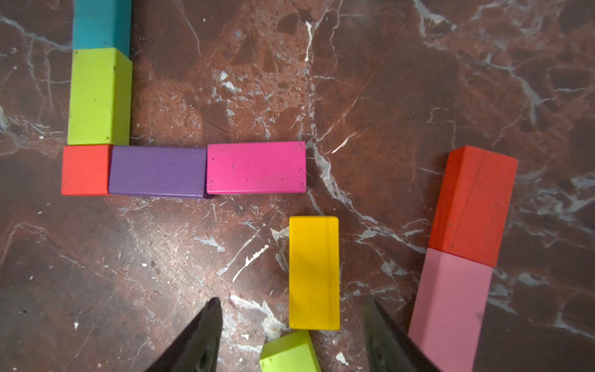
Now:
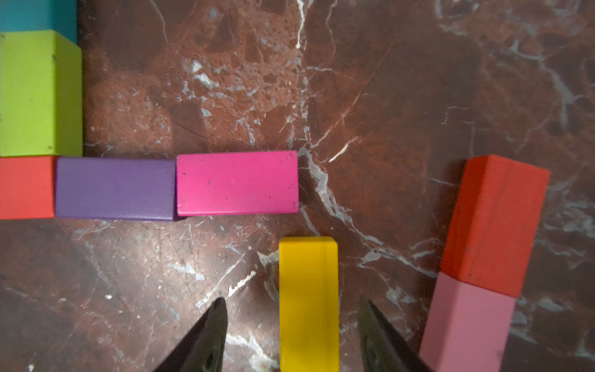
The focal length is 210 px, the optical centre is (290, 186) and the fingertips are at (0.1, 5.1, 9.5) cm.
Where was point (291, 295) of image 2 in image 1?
[299, 266]
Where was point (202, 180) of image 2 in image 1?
[227, 164]
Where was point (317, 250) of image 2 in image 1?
[321, 226]
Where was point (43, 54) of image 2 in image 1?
[106, 66]
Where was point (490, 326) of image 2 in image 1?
[470, 291]
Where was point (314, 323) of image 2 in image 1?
[318, 287]
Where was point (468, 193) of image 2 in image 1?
[449, 178]
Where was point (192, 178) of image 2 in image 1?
[219, 163]
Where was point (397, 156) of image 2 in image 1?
[389, 148]
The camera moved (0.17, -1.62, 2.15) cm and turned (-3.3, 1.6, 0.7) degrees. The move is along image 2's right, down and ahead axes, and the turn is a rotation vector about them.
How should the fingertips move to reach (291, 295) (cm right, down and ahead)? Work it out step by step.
Match in image 1: (299, 266)
Lens distortion: small
Without the rotation = (299, 266) rotated by (3.3, -1.6, -0.7) degrees = (294, 252)
Disparity in y = 252 - 295 = -43 px
Pixels from centre = 252 - 186 = 66 px
Depth = (focal length * move down - pixels from centre * move ahead) / disparity = (210 * (-1.62) - 66 * 2.15) / (-43) = (-340.2 - 141.9) / (-43) = -482.1 / (-43) = 11.2 cm
Right of the camera: about 0.0 cm
Down from the camera: about 5.4 cm
From the fingertips = (right, down, depth) - fingertips = (0.0, 5.4, 11.2) - (0.1, 5.1, 9.5) = (-0.1, 0.3, 1.7) cm
Between the fingers? maybe
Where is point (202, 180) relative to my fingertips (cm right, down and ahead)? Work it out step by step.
Match in image 1: (227, 164)
Lens distortion: small
Without the rotation = (227, 164) rotated by (3.3, -1.6, -0.7) degrees = (220, 152)
Disparity in y = 152 - 180 = -28 px
Pixels from centre = 152 - 186 = -34 px
Depth = (focal length * move down - pixels from centre * move ahead) / disparity = (210 * (-1.62) - (-34) * 2.15) / (-28) = (-340.2 - (-73.1)) / (-28) = -267.1 / (-28) = 9.5 cm
Right of the camera = (x - centre x) * depth / focal length = (202 - 290) * 9.5 / 210 = -4.0 cm
Down from the camera = (y - centre y) * depth / focal length = (180 - 186) * 9.5 / 210 = -0.3 cm
From the fingertips = (right, down, depth) - fingertips = (-4.0, -0.3, 9.5) - (0.1, 5.1, 9.5) = (-4.1, -5.4, 0.0) cm
Between the fingers? no
